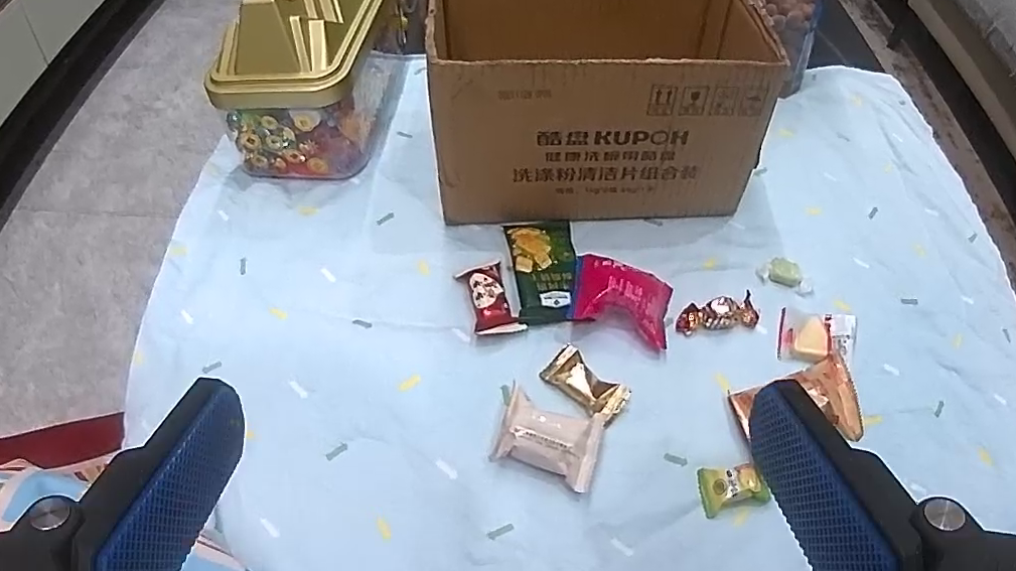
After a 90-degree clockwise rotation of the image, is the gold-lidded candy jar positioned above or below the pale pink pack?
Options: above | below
above
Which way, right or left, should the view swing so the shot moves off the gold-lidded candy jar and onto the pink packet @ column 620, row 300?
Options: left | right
right
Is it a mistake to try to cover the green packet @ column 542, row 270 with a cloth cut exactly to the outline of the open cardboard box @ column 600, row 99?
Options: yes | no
no
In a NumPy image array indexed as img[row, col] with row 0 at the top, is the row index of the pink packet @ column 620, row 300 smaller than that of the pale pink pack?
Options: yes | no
yes
